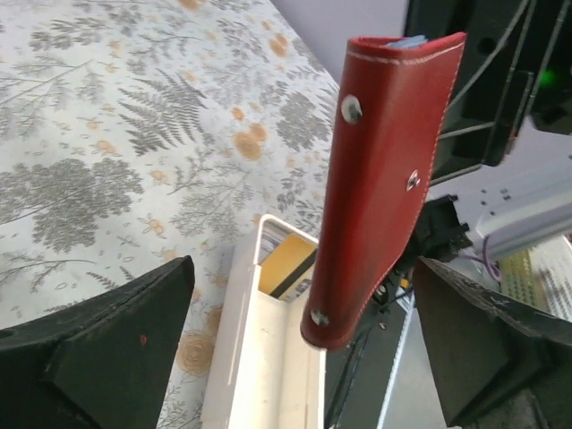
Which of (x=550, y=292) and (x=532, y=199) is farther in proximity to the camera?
(x=550, y=292)

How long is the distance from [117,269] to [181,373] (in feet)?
0.36

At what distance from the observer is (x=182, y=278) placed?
0.448ft

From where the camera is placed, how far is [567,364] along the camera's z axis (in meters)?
0.06

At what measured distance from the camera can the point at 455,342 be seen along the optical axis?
0.10 metres

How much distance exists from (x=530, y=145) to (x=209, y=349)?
28.92 inches

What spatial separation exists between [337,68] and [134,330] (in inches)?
32.45

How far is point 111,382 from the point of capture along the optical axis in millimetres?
89

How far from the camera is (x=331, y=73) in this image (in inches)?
33.03

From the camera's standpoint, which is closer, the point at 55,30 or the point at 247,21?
the point at 55,30

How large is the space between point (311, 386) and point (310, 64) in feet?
2.06

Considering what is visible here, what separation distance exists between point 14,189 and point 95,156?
0.08 meters

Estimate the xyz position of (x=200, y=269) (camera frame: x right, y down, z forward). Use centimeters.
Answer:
(-8.9, 5.8, 41.2)

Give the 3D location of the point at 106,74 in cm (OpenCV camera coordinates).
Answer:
(-20.2, -15.7, 44.7)

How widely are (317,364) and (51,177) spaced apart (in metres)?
0.30

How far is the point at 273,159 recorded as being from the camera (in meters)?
0.57

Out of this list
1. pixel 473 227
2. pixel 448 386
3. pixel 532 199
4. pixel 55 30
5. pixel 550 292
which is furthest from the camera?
pixel 550 292

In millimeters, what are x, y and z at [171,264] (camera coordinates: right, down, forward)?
(-39, 17, 134)

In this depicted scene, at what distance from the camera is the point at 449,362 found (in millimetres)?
109

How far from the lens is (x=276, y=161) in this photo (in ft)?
1.87

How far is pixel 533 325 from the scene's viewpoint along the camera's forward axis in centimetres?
7.7

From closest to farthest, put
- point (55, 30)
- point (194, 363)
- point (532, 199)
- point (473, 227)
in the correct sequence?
point (194, 363) < point (55, 30) < point (532, 199) < point (473, 227)

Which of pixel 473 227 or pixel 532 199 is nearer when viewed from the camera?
pixel 532 199
